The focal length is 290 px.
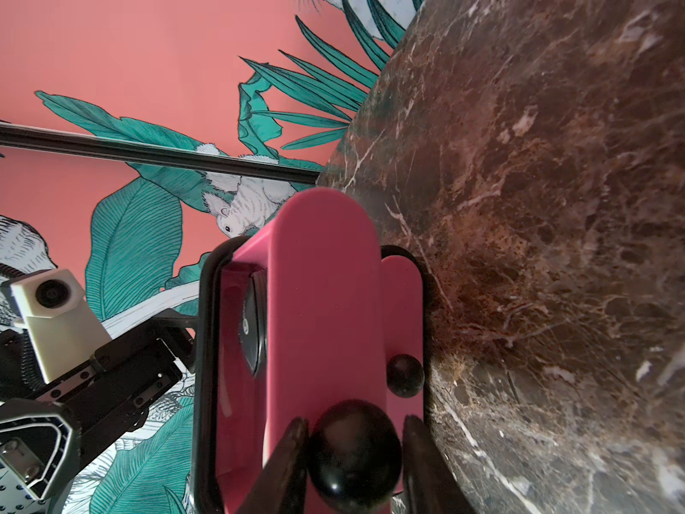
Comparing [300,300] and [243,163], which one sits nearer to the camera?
[300,300]

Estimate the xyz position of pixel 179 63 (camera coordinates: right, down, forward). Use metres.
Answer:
(-0.249, -0.276, 0.458)

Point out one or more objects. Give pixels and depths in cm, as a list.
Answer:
- pink drawer (323, 289): 10.3 cm

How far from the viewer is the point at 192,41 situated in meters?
0.414

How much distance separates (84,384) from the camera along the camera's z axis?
23.5 centimetres

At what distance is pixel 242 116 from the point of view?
0.581 meters

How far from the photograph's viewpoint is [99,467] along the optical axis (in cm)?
66.7

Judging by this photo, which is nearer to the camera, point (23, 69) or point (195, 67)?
point (195, 67)

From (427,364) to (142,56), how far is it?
56.1 centimetres

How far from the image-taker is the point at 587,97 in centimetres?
13.5

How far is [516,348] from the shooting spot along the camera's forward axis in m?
0.166

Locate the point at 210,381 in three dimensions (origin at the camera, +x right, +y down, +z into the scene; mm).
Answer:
(-95, 85, 210)

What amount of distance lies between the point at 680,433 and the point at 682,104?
0.367ft

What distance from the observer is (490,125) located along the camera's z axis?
19.4 centimetres

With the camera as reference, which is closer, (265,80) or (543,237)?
(543,237)

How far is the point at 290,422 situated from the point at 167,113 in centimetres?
67.5

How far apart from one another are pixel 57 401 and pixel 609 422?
1.142 feet

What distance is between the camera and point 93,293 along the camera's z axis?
26.96 inches
